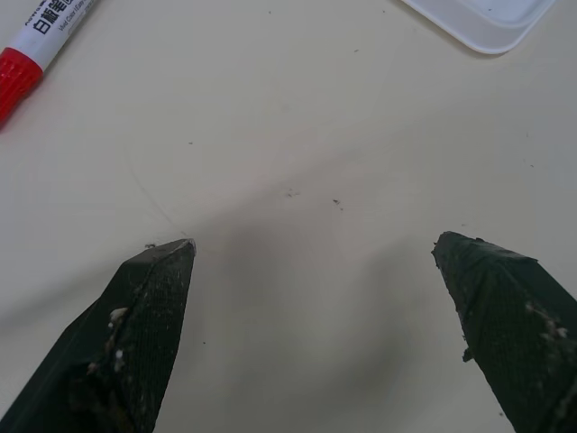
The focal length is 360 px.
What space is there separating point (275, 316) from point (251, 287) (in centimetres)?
1.3

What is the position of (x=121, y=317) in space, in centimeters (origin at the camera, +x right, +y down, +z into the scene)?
(-2.9, 1.8, 6.2)

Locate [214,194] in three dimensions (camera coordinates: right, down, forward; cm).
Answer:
(-2.7, -0.9, 13.3)

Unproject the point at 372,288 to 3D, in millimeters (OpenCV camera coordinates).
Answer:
(29, 25, 124)

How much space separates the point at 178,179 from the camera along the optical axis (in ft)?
0.44

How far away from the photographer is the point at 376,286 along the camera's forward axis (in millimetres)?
124

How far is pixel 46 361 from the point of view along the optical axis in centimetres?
5.8

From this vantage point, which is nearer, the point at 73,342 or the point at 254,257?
the point at 73,342

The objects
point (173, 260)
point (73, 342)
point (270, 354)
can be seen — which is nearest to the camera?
point (73, 342)

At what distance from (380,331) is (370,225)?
1.46 inches

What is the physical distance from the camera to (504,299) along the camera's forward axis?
0.07 meters

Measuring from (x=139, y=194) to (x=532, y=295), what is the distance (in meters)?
0.12

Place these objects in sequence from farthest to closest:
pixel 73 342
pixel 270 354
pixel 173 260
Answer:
1. pixel 270 354
2. pixel 173 260
3. pixel 73 342

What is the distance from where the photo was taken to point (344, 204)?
0.13 meters

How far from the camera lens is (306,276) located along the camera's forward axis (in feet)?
0.41

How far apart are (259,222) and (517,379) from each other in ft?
0.29

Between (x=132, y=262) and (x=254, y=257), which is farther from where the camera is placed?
(x=254, y=257)

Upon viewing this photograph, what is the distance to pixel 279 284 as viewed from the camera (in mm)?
125

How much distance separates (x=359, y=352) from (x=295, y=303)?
0.086 feet

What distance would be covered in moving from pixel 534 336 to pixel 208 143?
116 mm

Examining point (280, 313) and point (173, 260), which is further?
point (280, 313)

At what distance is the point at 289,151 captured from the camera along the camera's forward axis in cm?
13.7

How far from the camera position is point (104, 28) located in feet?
0.46
